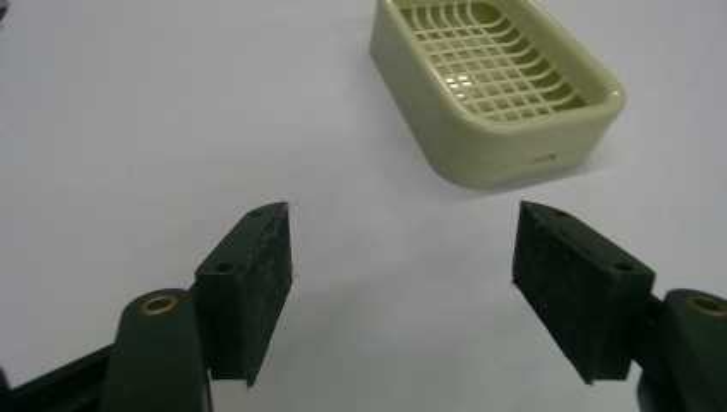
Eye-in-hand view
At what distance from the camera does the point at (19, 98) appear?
Estimated at 17.7 cm.

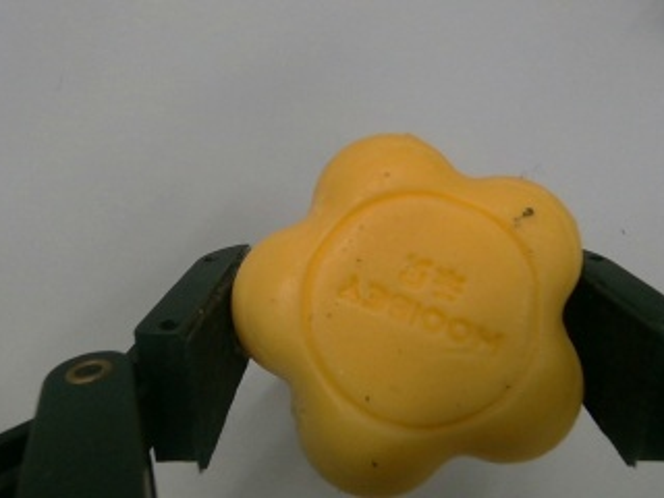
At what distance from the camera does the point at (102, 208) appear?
Estimated at 16.4 cm.

